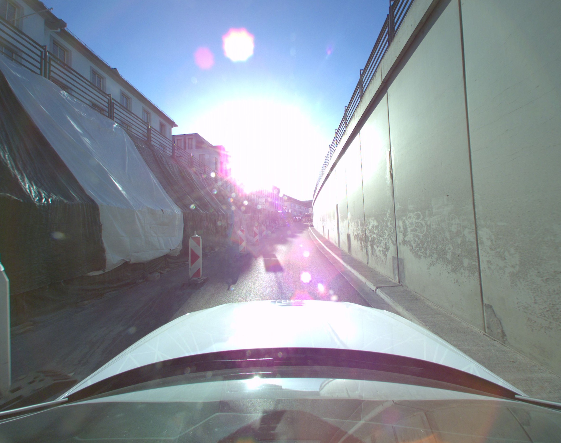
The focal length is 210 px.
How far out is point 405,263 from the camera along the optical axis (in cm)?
430

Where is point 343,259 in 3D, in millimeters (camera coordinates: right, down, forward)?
(2091, 1387, 7488)

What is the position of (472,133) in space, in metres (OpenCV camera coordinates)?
(2.34, -1.07, 2.60)

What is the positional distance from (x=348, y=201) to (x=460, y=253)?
5.62 meters

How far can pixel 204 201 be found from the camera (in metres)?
10.9

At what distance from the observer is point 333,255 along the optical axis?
897 centimetres

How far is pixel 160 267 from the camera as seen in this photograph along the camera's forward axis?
21.3ft

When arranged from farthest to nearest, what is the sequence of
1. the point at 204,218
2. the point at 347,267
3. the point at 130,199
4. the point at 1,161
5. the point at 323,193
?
1. the point at 323,193
2. the point at 204,218
3. the point at 347,267
4. the point at 130,199
5. the point at 1,161

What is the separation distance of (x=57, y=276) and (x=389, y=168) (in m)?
6.62

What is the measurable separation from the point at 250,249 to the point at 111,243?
6754 mm

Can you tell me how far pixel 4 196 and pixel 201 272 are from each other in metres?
3.36

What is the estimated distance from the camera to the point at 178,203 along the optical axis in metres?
8.14

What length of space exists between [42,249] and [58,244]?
268 mm

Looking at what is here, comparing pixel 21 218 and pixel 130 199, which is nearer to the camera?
pixel 21 218

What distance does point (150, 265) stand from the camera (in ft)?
19.7

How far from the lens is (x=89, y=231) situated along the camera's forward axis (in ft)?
13.3

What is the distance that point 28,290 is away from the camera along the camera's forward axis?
3145mm

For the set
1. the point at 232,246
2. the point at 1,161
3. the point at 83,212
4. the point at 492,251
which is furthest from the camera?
the point at 232,246

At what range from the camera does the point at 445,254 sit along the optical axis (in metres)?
3.17

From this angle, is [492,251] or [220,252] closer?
[492,251]

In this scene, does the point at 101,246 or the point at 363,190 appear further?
the point at 363,190

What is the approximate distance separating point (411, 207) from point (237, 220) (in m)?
12.3

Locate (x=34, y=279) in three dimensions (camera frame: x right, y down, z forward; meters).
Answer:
(-3.73, 0.88, 3.13)
